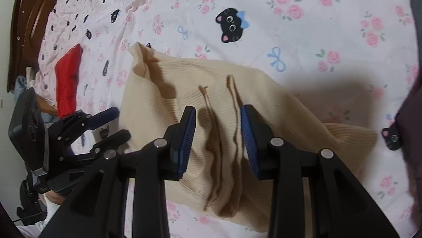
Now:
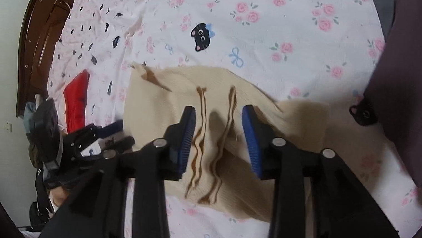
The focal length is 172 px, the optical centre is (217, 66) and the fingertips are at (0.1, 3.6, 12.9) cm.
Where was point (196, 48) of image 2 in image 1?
[223, 39]
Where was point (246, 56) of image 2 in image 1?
[289, 59]
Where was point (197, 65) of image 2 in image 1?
[222, 60]
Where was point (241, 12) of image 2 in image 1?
[281, 3]
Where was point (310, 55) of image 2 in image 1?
[356, 70]
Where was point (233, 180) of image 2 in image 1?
[254, 192]
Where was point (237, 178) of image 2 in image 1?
[258, 190]
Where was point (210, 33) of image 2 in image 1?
[243, 22]
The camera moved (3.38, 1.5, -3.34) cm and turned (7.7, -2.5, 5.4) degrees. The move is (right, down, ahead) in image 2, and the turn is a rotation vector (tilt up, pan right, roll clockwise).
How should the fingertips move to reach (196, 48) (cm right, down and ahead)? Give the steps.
In image 1: (223, 39)
Lens distortion: small
Without the rotation = (223, 39) rotated by (-7.7, 2.5, -5.4) degrees = (229, 61)
Parallax in x = 229 - 196 = 33 px
Pixels from centre = 229 - 217 = 12 px
Depth = (focal length * move right - pixels from centre * move ahead) / parallax = (172 * 3.38 - 12 * (-3.34)) / 33 = (581.36 - (-40.08)) / 33 = 621.44 / 33 = 18.8 cm
Right of the camera = (x - centre x) * depth / focal length = (196 - 217) * 18.8 / 172 = -2.3 cm
Down from the camera = (y - centre y) * depth / focal length = (48 - 66) * 18.8 / 172 = -2.0 cm
From the fingertips = (right, down, depth) - fingertips = (-2.3, -2.0, 18.8) - (0.1, 3.6, 12.9) = (-2.4, -5.6, 5.9) cm
Is that point where the fingertips would close? no
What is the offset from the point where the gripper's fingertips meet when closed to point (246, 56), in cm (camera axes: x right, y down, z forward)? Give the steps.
In image 1: (289, 59)
Lens distortion: small
Without the rotation = (289, 59) rotated by (-7.7, 2.5, -5.4) degrees = (298, 75)
Parallax in x = 298 - 246 = 52 px
Pixels from centre = 298 - 217 = 81 px
Depth = (focal length * move right - pixels from centre * move ahead) / parallax = (172 * 3.38 - 81 * (-3.34)) / 52 = (581.36 - (-270.54)) / 52 = 851.9 / 52 = 16.4 cm
Right of the camera = (x - centre x) * depth / focal length = (246 - 217) * 16.4 / 172 = 2.8 cm
Down from the camera = (y - centre y) * depth / focal length = (56 - 66) * 16.4 / 172 = -1.0 cm
From the fingertips = (right, down, depth) - fingertips = (2.8, -1.0, 16.4) - (0.1, 3.6, 12.9) = (2.7, -4.6, 3.5) cm
Is that point where the fingertips would close? no
